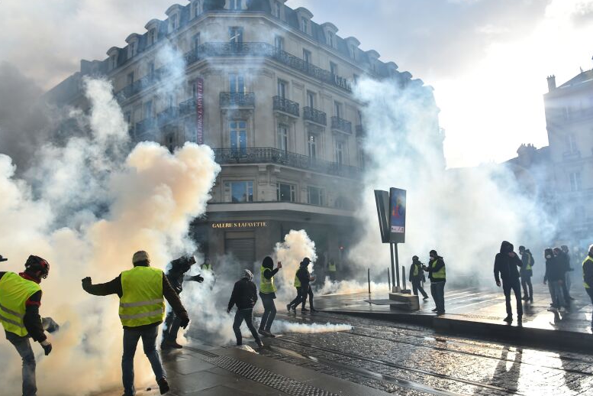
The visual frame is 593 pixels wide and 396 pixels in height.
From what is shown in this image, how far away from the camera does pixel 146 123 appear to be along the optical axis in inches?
995

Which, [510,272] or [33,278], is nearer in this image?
[33,278]

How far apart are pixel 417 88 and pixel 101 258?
34.0 metres

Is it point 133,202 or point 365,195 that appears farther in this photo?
point 365,195

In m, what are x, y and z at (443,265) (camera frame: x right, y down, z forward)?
(3.94, 1.80, 11.13)

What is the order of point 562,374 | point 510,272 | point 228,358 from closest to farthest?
point 562,374
point 228,358
point 510,272

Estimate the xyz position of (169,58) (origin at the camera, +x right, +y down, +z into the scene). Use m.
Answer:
(-8.23, -9.06, 26.88)

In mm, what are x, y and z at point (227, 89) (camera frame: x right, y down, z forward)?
(-4083, -6407, 24362)

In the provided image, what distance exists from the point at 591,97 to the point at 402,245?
22.8m

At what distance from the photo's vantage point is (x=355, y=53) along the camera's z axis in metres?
32.1

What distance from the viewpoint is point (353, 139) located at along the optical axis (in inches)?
1195

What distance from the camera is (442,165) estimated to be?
35200mm

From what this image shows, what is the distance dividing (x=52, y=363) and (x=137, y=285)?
1812 millimetres

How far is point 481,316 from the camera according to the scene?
9807mm

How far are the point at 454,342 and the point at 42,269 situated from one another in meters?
7.02

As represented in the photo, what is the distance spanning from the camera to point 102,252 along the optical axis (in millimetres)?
6604

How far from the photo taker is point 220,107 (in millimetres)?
24073

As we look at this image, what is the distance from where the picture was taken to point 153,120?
25.2 m

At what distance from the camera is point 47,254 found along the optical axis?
6.77m

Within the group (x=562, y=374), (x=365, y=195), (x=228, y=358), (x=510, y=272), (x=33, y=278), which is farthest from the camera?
(x=365, y=195)

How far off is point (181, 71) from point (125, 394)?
23.4 metres

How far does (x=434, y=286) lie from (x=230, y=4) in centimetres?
2116

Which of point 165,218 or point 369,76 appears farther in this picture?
point 369,76
